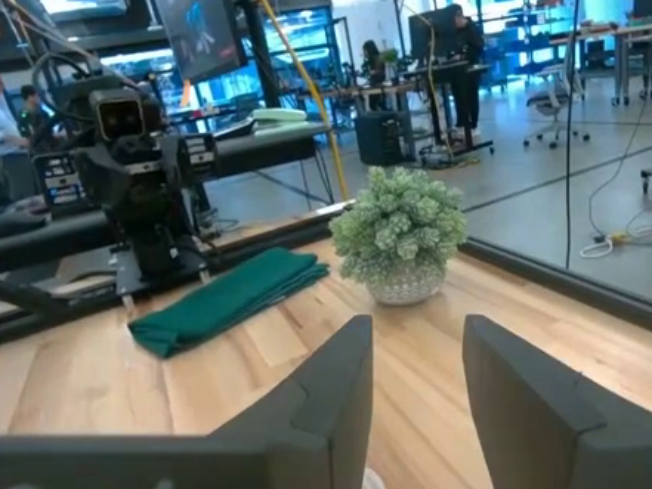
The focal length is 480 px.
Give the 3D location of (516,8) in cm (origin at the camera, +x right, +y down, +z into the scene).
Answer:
(194.9, -241.6, 471.1)

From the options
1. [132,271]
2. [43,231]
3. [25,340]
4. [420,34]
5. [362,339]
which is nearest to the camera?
[362,339]

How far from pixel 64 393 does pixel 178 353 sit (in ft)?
0.371

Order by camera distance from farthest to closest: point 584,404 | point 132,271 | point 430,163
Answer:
1. point 430,163
2. point 132,271
3. point 584,404

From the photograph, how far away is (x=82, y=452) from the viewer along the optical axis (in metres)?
0.037

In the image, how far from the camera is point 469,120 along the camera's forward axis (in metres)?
4.458

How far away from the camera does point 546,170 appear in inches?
149.25

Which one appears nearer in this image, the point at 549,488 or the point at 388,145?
the point at 549,488

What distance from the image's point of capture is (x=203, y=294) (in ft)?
2.132

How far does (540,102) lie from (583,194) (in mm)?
2044

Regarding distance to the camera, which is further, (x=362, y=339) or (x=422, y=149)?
(x=422, y=149)

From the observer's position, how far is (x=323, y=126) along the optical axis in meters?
1.041

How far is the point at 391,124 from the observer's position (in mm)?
4553

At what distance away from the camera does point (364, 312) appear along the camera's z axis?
0.541 meters

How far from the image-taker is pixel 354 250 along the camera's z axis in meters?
0.509

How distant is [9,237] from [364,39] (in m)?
4.482

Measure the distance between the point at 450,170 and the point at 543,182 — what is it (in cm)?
100.7

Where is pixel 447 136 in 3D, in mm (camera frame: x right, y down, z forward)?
(1193, -1054, 4604)

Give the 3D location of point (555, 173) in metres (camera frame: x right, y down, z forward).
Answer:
(1.854, -0.575, 3.700)

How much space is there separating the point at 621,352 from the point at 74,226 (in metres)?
0.927

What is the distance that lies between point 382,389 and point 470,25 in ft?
14.426

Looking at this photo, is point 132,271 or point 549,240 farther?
point 549,240

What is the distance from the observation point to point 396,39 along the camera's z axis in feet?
15.894
